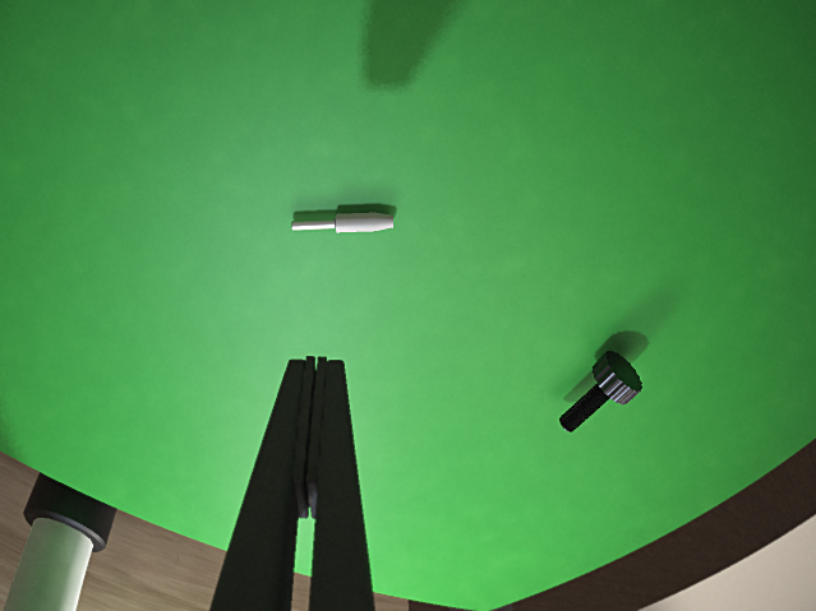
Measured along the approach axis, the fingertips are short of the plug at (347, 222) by 8 cm.
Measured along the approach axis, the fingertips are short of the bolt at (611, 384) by 7 cm.
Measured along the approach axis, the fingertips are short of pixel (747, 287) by 9 cm.
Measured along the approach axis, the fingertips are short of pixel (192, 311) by 9 cm.
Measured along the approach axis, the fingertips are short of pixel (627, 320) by 9 cm.
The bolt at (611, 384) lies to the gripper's right.
